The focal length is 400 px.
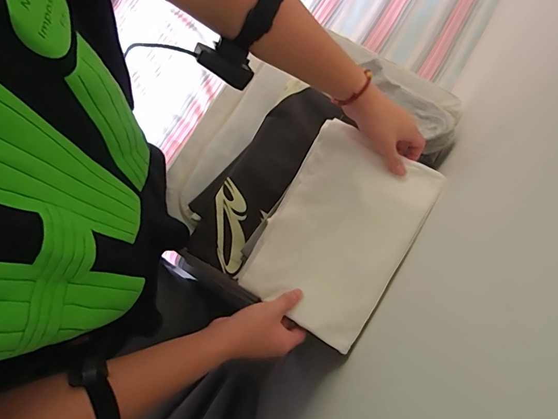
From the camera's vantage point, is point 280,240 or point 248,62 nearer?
point 248,62

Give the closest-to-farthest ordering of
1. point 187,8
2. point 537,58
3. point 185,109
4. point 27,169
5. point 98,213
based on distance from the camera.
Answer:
point 27,169
point 98,213
point 187,8
point 185,109
point 537,58

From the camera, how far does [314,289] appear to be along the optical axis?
1.787ft

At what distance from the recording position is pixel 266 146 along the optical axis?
665 mm

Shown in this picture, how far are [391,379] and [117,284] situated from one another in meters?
0.641

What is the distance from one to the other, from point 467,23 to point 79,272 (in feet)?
5.069

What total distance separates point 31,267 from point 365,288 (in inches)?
15.31

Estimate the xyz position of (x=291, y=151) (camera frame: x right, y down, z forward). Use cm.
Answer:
(2.1, -9.8, 66.6)

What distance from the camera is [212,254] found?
63.2 cm

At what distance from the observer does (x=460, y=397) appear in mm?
797

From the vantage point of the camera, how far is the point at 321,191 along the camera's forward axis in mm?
581

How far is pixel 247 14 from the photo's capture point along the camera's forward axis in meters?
0.415

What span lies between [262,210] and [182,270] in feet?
1.611

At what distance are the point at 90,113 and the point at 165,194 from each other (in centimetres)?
35.2

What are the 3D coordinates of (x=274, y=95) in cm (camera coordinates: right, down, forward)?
(-0.7, -19.6, 68.0)

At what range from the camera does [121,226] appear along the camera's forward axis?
41.4cm

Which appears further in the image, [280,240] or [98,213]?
[280,240]

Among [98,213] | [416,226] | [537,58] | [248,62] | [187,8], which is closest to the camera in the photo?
[98,213]

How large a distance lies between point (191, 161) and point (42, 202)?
408 millimetres

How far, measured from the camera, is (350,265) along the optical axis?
544 millimetres

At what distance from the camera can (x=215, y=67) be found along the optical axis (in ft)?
1.512

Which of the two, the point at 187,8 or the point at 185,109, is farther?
the point at 185,109

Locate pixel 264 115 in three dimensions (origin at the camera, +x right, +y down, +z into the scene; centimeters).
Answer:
(-2.4, -16.5, 69.0)
